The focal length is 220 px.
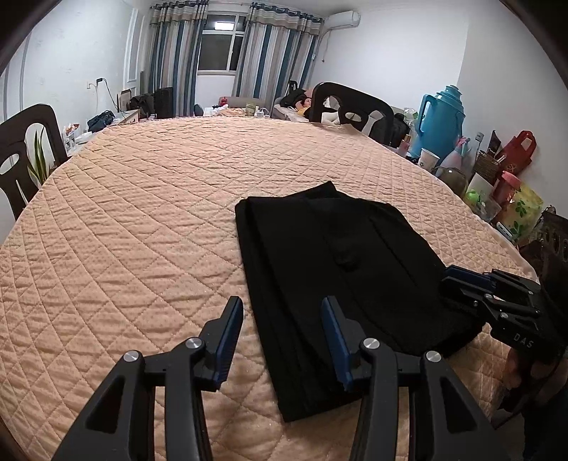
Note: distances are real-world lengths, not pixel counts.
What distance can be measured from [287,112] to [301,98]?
536 mm

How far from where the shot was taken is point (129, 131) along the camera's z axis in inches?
16.14

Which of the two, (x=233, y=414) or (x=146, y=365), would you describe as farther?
(x=233, y=414)

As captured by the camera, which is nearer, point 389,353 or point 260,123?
point 389,353

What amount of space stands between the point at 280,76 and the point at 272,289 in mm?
4600

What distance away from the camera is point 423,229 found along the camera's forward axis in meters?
0.284

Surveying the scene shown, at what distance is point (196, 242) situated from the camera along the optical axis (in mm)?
188

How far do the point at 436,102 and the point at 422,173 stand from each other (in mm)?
353

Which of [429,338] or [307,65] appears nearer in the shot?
[429,338]

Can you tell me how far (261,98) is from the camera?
11.720ft

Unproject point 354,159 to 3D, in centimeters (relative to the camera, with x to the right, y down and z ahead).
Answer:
(16.6, -19.1, 44.9)

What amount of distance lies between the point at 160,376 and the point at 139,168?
0.317 m

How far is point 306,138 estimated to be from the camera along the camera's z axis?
49.9 centimetres

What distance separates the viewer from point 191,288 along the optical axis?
15.4 cm

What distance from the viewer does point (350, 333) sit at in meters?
0.084

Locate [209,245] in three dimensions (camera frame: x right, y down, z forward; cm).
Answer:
(-6.3, 0.1, 18.8)

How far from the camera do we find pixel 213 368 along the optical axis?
68 mm

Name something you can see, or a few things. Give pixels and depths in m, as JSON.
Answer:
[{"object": "dark chair", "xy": [351, 106], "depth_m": 0.685}, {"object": "blue thermos jug", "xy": [442, 120], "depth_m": 0.517}, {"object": "pants", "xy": [337, 268], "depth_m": 0.155}, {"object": "peach quilted cover", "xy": [142, 219], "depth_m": 0.195}]
